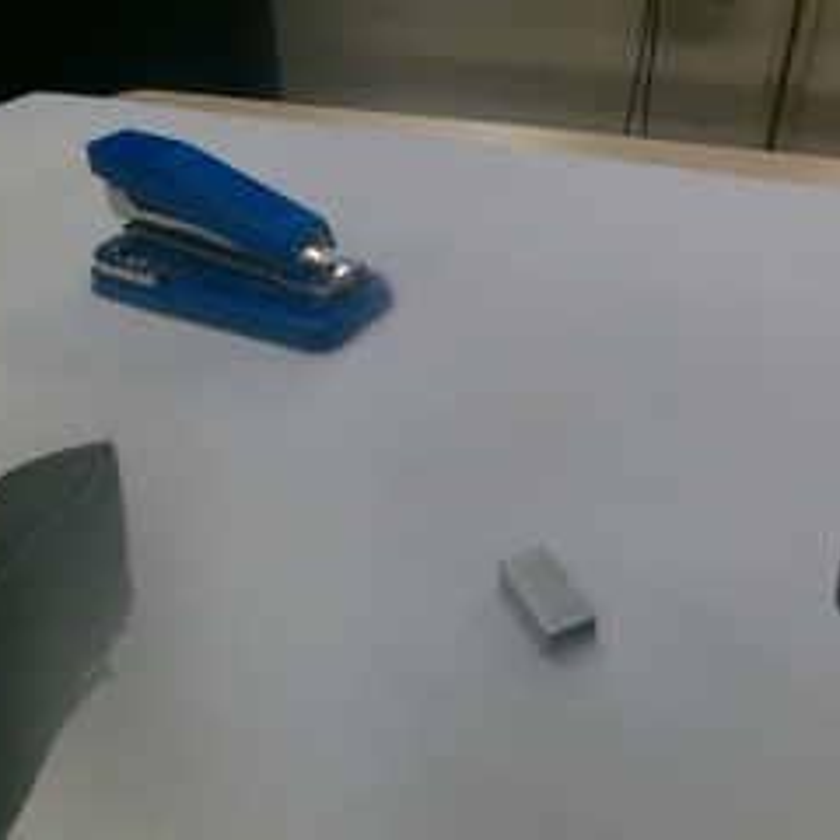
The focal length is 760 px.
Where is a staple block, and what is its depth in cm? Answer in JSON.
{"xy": [551, 600], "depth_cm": 17.7}
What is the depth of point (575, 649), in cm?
17.2
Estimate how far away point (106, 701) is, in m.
0.170
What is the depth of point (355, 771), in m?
0.153
